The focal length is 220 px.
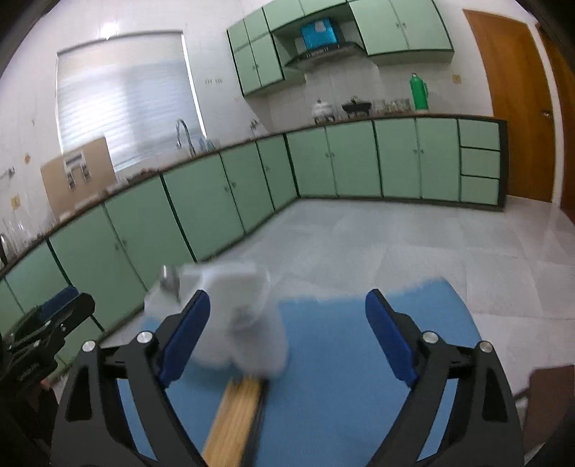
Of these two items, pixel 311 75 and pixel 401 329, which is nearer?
pixel 401 329

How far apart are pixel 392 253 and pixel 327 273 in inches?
16.05

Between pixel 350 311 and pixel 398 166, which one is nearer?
pixel 350 311

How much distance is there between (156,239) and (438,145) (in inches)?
84.78

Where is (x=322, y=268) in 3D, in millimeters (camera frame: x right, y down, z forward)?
(194, 190, 1250)

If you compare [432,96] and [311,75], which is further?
[311,75]

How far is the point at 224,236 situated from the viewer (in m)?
1.665

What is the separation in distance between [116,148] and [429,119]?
250.9cm

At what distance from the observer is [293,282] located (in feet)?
3.933

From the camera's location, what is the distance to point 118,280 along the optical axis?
1.041 metres

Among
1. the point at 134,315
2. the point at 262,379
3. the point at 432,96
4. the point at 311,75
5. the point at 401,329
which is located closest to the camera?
the point at 401,329

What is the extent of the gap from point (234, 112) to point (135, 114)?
1.152 m

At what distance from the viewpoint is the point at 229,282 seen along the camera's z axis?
232mm

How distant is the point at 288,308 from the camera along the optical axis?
33.6cm

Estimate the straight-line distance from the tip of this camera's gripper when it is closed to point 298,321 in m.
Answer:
0.198

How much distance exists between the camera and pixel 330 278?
3.774 ft

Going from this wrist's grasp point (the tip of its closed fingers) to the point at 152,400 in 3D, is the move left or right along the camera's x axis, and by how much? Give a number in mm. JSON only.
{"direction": "left", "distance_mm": 38}

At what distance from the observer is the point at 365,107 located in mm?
1723

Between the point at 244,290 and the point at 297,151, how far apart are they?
7.000 ft

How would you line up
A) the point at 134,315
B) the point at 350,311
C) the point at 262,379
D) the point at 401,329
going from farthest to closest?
the point at 134,315, the point at 350,311, the point at 262,379, the point at 401,329

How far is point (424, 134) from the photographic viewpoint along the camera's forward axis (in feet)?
4.426

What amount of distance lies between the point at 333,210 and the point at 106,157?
1.900 m

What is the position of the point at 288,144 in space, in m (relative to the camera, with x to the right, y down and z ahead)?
(0.000, -0.938, 2.162)

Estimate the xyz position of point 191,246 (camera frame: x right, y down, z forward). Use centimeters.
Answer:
(-69.4, 8.2, 145.8)

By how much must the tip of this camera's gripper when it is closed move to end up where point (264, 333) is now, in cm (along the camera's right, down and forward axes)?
(-2.5, 6.0, 7.3)

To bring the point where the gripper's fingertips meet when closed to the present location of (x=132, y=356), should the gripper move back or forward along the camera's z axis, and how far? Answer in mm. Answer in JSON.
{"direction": "back", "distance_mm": 77}

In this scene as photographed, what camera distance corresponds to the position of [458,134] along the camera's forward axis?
46.03 inches
